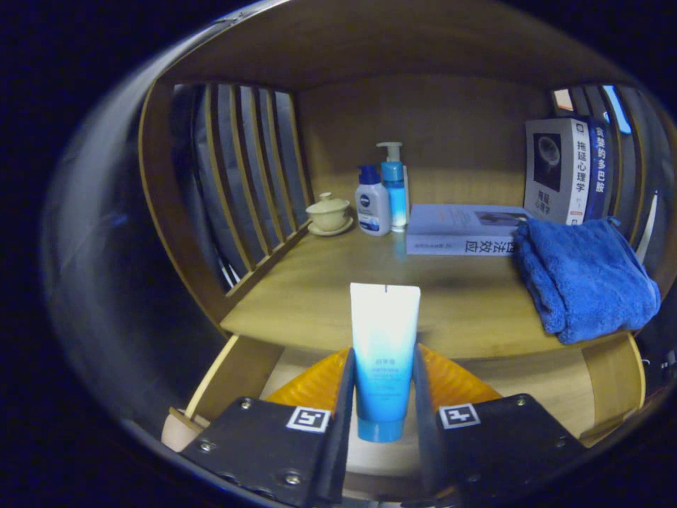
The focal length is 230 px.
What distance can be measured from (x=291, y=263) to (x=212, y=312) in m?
0.16

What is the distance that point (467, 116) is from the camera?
309 mm

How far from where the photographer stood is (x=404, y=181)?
0.39 meters

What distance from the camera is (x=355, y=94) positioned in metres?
0.35

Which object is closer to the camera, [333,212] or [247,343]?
[247,343]

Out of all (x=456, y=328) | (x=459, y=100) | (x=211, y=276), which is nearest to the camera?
(x=456, y=328)

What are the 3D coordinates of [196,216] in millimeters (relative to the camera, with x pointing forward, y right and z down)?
(591, -436, -131)

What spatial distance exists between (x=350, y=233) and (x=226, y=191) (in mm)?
248

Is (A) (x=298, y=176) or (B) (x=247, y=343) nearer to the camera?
(B) (x=247, y=343)

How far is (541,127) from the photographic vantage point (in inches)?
8.14

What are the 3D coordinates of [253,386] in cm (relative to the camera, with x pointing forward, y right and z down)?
(26.9, -13.8, 21.4)

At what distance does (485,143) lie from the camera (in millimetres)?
325

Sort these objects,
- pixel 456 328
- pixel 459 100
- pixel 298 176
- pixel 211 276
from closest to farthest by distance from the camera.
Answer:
pixel 456 328 → pixel 211 276 → pixel 459 100 → pixel 298 176

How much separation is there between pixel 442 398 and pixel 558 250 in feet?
0.69

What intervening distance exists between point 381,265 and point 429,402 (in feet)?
0.84

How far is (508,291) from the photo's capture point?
0.679ft

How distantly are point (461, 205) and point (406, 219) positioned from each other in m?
0.12

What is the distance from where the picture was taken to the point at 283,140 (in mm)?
403

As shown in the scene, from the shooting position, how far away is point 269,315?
0.863 feet

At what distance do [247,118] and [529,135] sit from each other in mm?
500

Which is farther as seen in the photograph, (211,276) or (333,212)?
(333,212)

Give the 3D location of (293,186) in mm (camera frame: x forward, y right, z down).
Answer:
(448, -97, -155)

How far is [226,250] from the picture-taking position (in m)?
0.69
